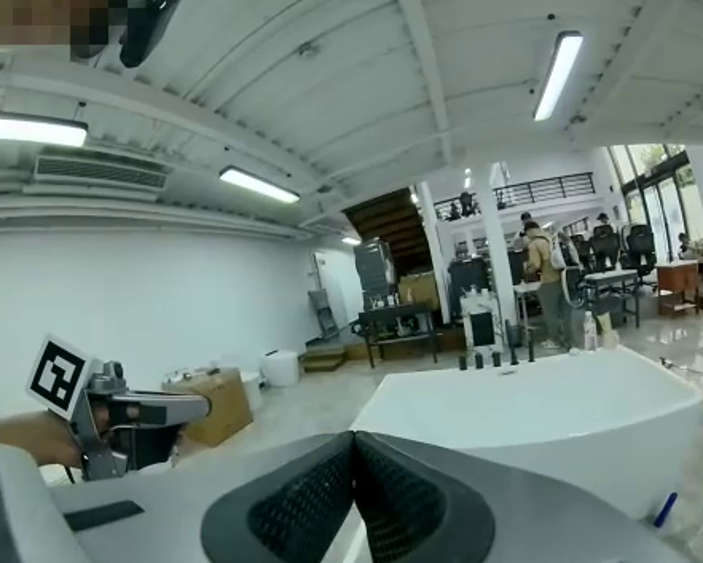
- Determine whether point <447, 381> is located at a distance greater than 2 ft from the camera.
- yes
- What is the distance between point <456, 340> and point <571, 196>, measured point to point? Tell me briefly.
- Roughly 22.5 ft in a straight line.
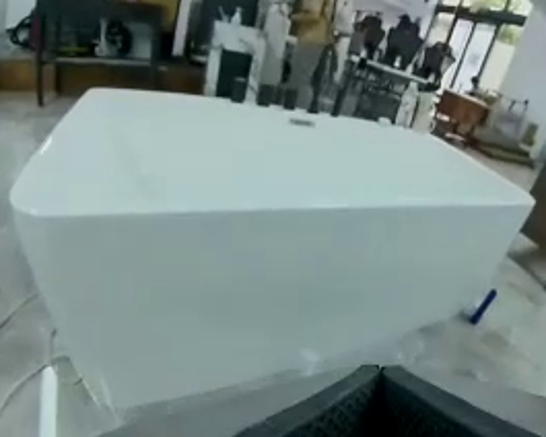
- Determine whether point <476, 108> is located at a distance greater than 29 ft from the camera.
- no
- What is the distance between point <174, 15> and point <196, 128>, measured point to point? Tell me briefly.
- Roughly 8.8 ft in a straight line.
